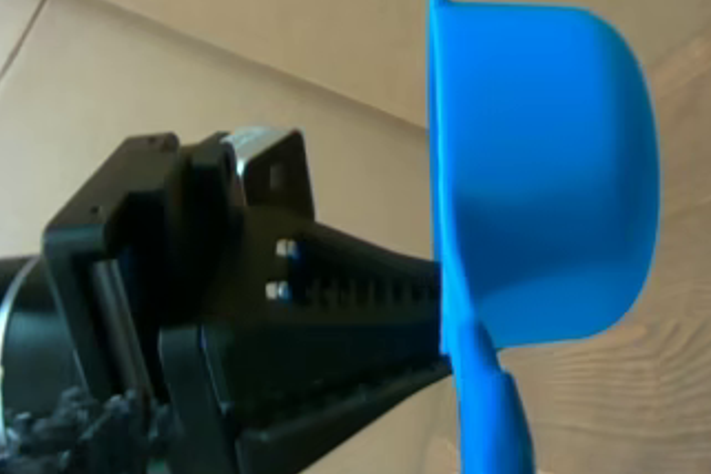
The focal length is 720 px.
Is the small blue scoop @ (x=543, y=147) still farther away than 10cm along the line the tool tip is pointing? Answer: nope
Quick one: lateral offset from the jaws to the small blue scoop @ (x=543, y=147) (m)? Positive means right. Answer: +0.020
